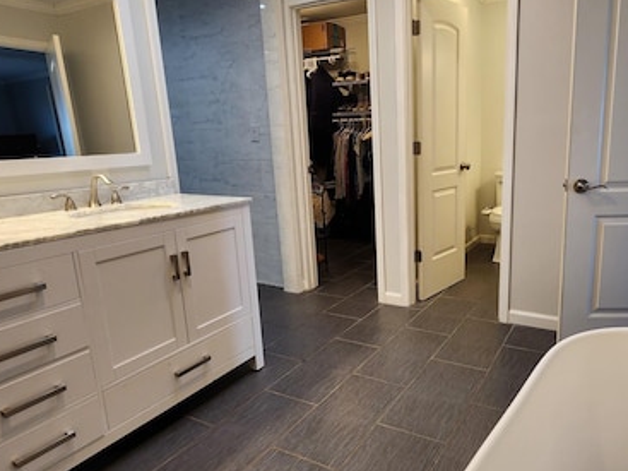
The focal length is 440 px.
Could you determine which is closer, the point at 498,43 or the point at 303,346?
the point at 303,346

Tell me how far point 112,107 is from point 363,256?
2.62m

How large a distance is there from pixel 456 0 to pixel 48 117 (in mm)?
2830

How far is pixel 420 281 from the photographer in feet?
9.99

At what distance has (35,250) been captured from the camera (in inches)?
59.7

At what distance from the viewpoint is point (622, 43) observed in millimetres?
1746

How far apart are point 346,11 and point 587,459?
4.68 metres

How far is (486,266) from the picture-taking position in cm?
371

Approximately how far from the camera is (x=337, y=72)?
4.89m

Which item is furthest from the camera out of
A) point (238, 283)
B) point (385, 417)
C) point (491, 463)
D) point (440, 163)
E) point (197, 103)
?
point (197, 103)

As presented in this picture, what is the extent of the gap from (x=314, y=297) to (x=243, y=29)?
1959 mm

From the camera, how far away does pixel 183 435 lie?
1.91 metres

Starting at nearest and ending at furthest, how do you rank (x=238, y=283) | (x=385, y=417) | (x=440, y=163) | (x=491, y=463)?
(x=491, y=463)
(x=385, y=417)
(x=238, y=283)
(x=440, y=163)

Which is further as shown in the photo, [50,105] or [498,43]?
[498,43]

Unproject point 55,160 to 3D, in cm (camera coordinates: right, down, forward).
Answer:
(-107, -32, 209)

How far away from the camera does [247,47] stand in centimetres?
323

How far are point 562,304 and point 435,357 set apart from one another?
0.72 metres

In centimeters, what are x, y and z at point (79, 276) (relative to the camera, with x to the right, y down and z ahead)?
(-76, 14, 163)

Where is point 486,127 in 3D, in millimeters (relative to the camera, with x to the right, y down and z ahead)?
(1726, -1069, 4158)

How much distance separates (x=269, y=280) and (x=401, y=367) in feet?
5.44

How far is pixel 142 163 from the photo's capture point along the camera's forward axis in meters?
2.43

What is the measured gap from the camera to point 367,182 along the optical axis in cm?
461

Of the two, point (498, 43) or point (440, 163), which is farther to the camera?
point (498, 43)
